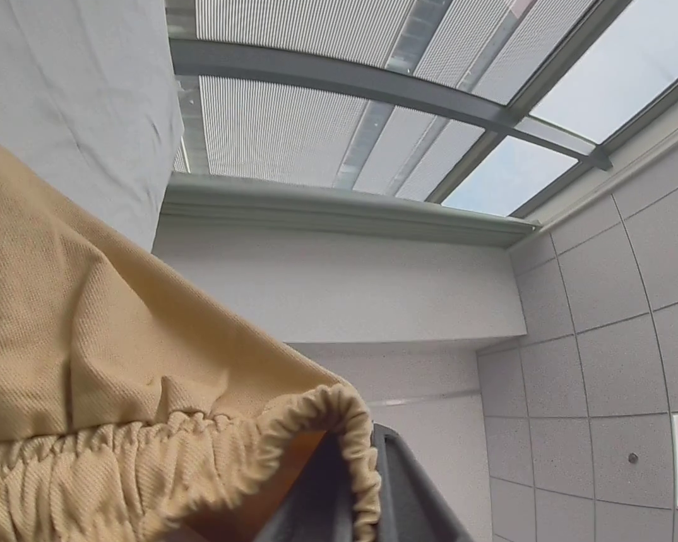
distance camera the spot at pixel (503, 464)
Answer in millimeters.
Around 2575 millimeters
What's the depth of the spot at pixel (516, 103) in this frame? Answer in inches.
Around 58.1 inches
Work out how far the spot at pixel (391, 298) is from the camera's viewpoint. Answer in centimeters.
Around 230.0 centimeters
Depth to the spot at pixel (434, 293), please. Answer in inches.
Around 94.9 inches
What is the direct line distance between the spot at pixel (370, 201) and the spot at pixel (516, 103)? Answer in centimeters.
Around 101.3 centimeters
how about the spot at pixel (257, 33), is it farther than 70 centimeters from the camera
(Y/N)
Y
